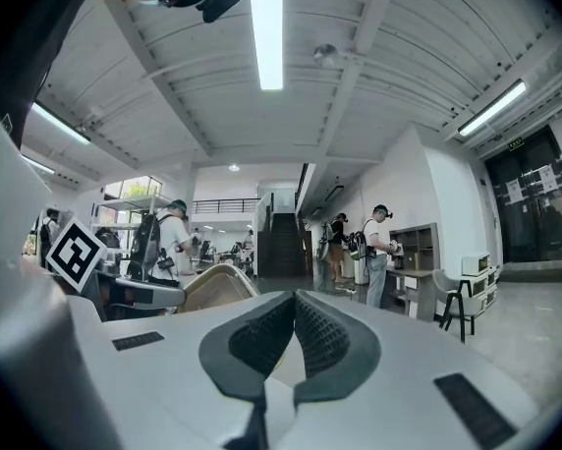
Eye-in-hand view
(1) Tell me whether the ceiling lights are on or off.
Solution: The ceiling lights are on.
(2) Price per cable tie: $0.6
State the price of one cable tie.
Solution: $0.6
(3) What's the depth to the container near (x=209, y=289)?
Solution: 0.2 m
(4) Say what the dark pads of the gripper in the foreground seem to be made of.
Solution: They seem to be made of textured black rubber or soft plastic.
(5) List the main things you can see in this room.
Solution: People with backpacks, a staircase, shelves, a desk, a chair, ceiling lights
